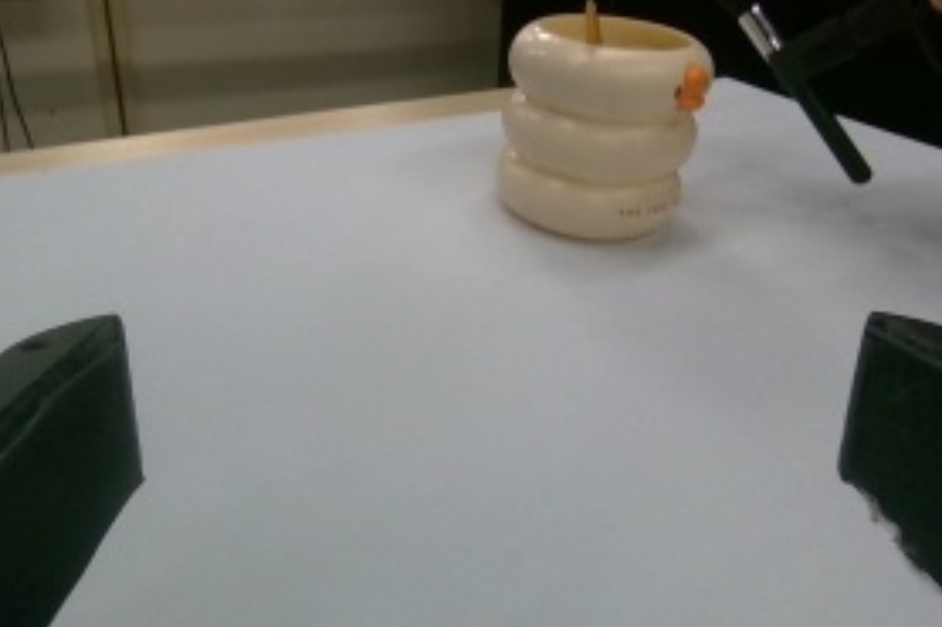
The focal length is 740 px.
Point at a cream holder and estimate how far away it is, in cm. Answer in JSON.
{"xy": [601, 130], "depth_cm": 35.6}
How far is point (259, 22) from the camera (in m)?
1.601
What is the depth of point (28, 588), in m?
0.069
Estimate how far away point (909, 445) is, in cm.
8.7
